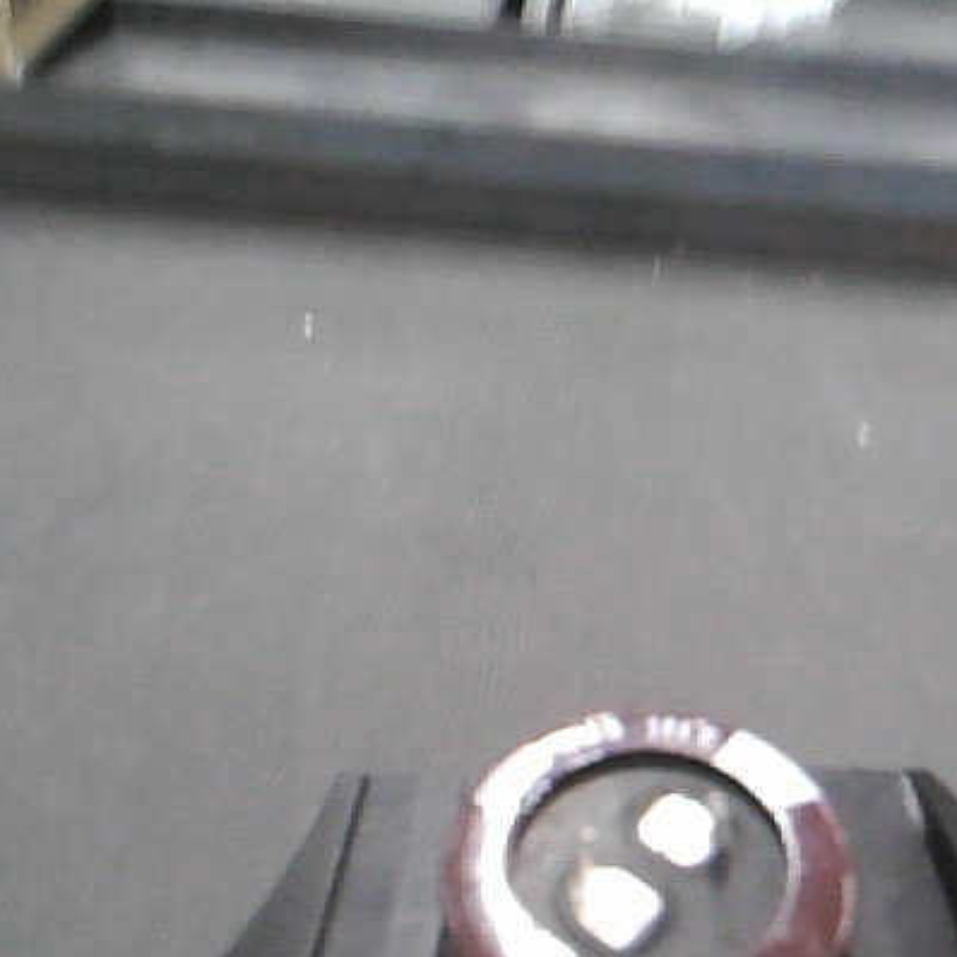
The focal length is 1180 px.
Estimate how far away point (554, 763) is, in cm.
9.4
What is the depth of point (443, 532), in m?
0.536
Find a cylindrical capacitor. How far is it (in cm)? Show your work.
Pixel: (650, 888)
Endpoints: (448, 932), (847, 932)
Span in the image = 847 - 448 = 399 px
Physical span ~ 2.8 cm
Distance = focal length * physical span / span in the image = 1180 * 2.8 / 399 = 8.3 cm
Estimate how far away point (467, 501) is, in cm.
55.2
